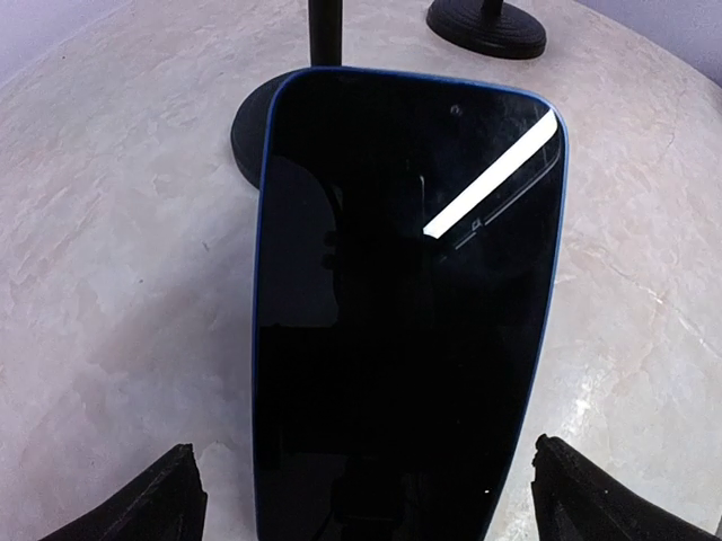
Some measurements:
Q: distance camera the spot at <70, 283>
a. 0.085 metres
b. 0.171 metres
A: b.
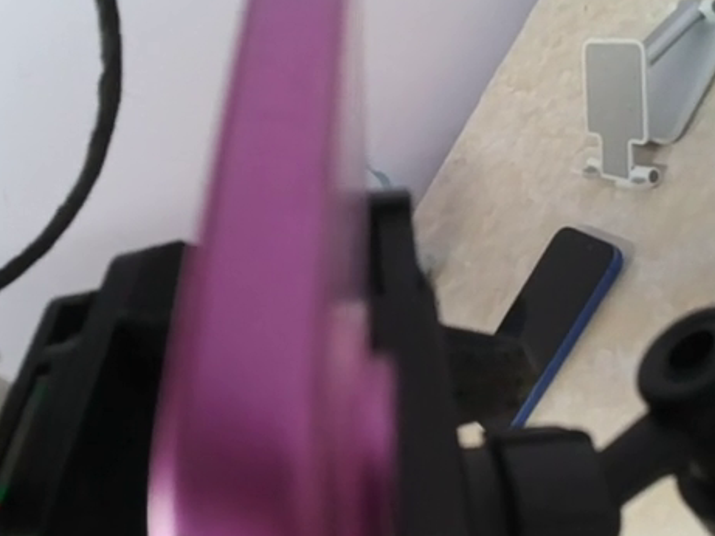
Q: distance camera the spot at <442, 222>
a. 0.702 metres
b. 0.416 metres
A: a.
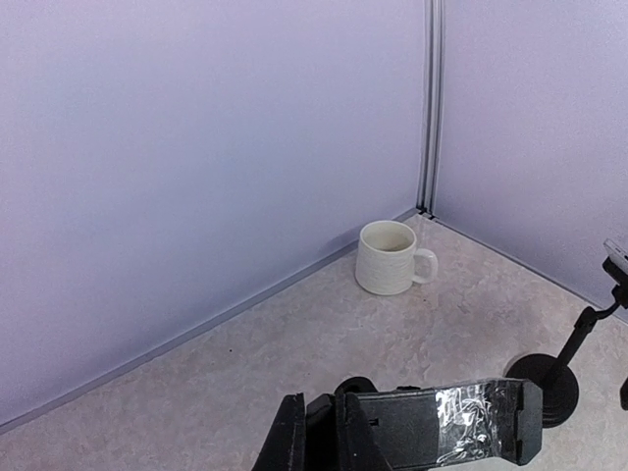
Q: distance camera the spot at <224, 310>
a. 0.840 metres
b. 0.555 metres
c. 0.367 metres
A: b.
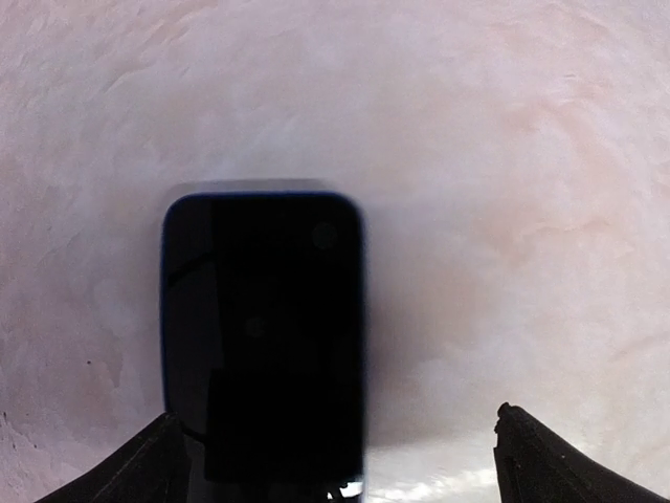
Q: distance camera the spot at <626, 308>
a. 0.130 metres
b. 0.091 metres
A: a.
